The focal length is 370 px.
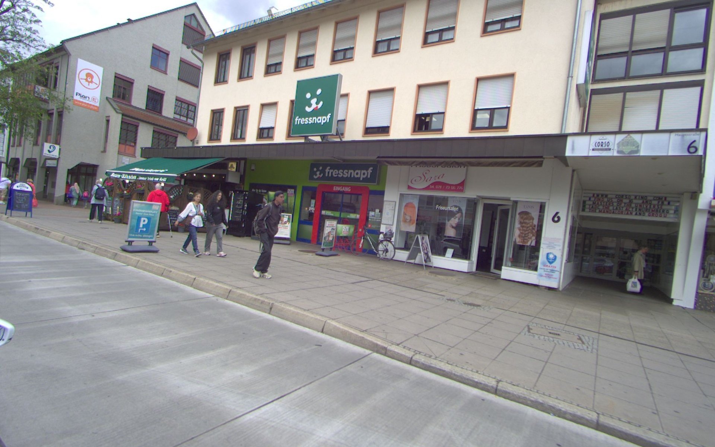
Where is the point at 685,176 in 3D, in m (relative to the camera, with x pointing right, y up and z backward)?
(8.32, 1.41, -9.38)

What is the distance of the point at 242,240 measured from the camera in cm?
1403

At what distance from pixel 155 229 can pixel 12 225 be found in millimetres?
6717

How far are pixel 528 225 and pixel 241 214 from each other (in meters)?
11.3

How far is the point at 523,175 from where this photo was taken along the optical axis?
10.7m

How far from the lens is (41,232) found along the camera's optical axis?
422 inches

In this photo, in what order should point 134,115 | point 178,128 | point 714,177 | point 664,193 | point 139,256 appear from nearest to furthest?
point 139,256, point 714,177, point 664,193, point 134,115, point 178,128

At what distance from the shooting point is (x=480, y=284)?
9.57 meters

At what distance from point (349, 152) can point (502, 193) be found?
4.87m

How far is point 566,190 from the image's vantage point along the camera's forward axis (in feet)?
32.8

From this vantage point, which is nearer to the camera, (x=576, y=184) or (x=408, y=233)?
(x=576, y=184)

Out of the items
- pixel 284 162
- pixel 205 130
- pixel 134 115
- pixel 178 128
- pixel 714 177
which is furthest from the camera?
pixel 178 128

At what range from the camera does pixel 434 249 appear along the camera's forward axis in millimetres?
12801

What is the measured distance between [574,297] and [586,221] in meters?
7.35

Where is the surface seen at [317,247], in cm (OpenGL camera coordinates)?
(-162, -54, -1441)

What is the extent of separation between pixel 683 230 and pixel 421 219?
26.1ft

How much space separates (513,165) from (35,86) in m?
32.4

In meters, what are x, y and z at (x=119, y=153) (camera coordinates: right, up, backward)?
(-17.01, 5.49, -26.12)

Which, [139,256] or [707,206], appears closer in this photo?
[139,256]

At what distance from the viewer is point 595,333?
6.20 m

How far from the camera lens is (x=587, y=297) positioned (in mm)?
10111

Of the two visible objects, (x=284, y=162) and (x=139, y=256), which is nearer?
(x=139, y=256)

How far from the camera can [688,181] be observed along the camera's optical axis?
32.4 feet
